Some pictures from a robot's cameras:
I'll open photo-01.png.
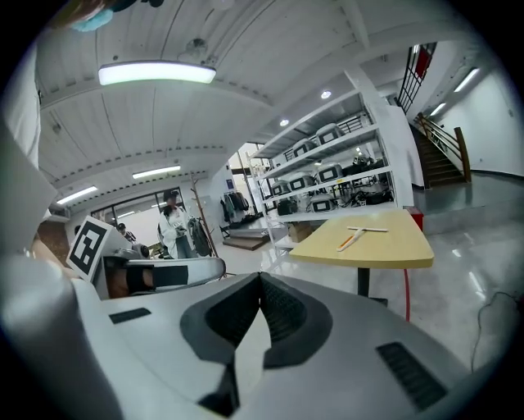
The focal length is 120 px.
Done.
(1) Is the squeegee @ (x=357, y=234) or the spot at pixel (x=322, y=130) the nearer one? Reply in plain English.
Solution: The squeegee @ (x=357, y=234), it seems.
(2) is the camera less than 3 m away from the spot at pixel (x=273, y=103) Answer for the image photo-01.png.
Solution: yes
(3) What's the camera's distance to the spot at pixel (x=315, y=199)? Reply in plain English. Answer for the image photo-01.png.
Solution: It's 1.68 m away.
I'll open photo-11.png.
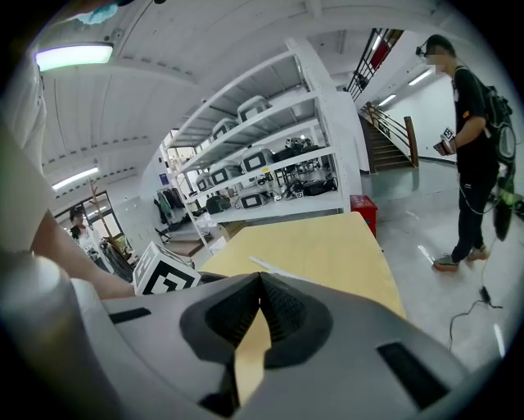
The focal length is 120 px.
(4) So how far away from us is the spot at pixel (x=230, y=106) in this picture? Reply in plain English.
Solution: Close to 1.13 m.
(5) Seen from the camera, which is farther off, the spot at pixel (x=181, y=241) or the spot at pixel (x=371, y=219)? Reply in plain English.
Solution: The spot at pixel (x=181, y=241) is deeper.
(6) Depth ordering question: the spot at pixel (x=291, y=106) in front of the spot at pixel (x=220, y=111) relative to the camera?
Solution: yes
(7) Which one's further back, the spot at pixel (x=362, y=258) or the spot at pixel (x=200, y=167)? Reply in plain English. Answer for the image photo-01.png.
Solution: That would be the spot at pixel (x=200, y=167).
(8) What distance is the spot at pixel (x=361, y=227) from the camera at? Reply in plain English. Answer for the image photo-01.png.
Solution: Roughly 0.60 m.
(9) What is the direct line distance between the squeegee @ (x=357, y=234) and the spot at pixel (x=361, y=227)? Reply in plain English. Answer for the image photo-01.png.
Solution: 0.12 m or so.
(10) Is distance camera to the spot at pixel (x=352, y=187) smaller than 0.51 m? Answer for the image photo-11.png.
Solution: no
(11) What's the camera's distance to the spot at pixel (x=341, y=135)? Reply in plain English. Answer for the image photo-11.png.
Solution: I'd estimate 0.98 m.
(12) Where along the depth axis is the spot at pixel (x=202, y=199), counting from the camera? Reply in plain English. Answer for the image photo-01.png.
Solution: It's about 4.24 m away.
